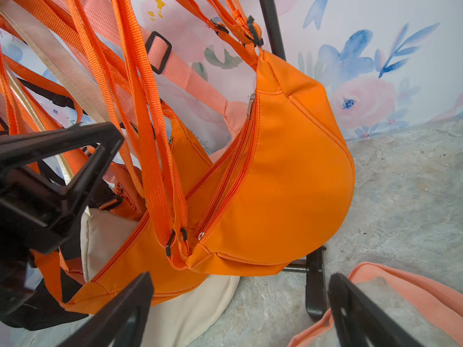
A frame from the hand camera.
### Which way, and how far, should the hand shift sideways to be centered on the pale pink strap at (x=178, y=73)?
left: 10 centimetres

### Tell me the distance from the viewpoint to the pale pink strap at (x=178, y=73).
roughly 27 centimetres

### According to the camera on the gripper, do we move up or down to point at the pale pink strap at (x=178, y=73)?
up

